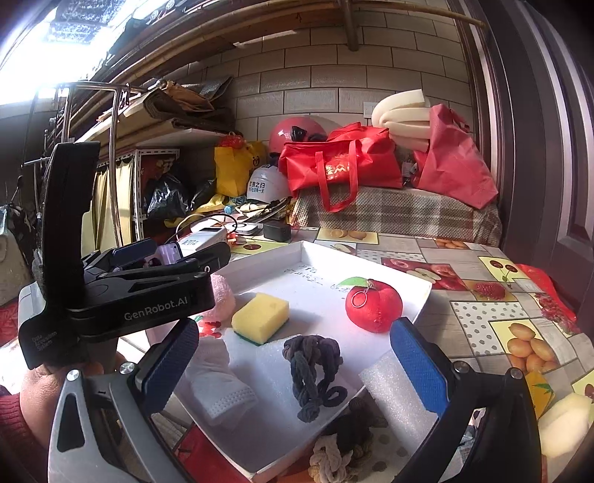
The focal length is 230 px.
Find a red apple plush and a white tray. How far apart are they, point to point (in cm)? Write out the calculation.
Red apple plush: pixel (373, 305), depth ~ 23.1 cm
White tray: pixel (423, 297), depth ~ 25.7 cm
Difference across the image ~ 8.1 cm
Depth difference = 25.7 - 23.1 = 2.6 cm
Distance = sqrt(difference across the image**2 + depth difference**2) = sqrt(8.1**2 + 2.6**2) = 8.5 cm
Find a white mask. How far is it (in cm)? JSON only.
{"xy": [219, 386], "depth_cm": 13.9}
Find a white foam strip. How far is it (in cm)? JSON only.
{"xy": [397, 394], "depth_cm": 11.6}
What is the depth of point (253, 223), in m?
0.67
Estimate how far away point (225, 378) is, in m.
0.15
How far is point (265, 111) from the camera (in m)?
1.02
